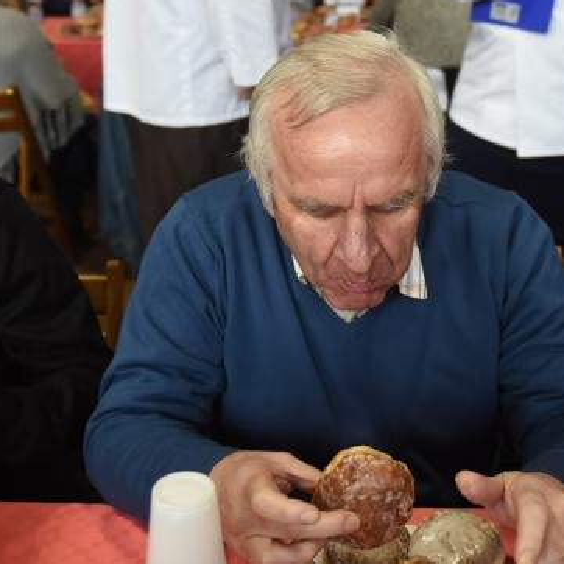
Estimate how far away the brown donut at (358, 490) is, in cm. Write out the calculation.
Opposite edges: (362, 445), (362, 549)
Actual size: about 11.2 cm
Size in the image = 549 - 445 = 104 px
Focal length: about 910 px
Distance from the camera = focal length * actual size / size in the image = 910 * 11.2 / 104 = 98.0 cm
